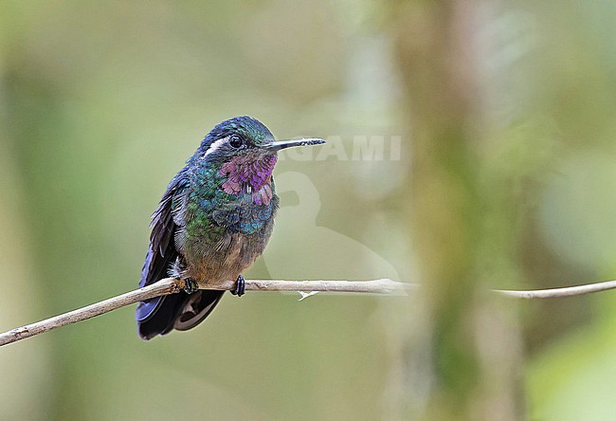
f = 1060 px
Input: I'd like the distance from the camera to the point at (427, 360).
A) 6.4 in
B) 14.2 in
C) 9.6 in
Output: B
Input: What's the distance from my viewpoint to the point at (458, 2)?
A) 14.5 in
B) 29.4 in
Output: A
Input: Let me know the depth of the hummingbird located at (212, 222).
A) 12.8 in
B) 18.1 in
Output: A
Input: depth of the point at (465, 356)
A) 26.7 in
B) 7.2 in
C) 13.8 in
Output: C
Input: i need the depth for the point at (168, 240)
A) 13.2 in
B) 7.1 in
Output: A
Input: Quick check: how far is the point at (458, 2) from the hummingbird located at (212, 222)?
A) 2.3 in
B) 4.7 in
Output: B
